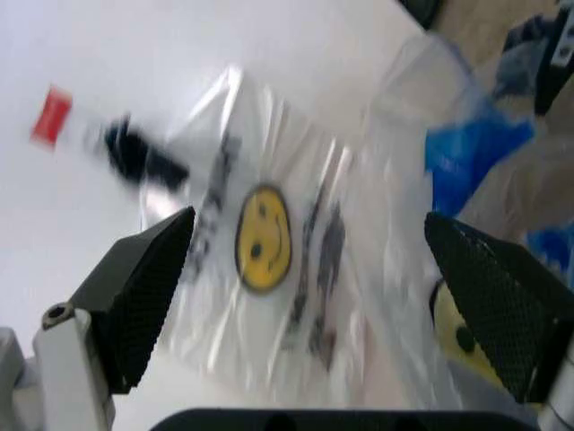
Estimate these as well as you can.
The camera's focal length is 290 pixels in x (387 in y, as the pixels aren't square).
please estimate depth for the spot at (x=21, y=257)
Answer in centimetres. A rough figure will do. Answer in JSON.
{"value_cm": 32}
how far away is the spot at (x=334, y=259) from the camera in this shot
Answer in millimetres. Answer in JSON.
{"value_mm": 458}
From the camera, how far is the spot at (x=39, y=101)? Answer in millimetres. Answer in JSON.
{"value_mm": 348}
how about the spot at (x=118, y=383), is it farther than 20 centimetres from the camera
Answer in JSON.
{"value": false}
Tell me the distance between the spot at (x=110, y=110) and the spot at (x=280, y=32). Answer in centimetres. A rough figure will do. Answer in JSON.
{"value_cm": 29}
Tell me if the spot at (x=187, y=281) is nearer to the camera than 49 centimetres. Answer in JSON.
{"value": true}
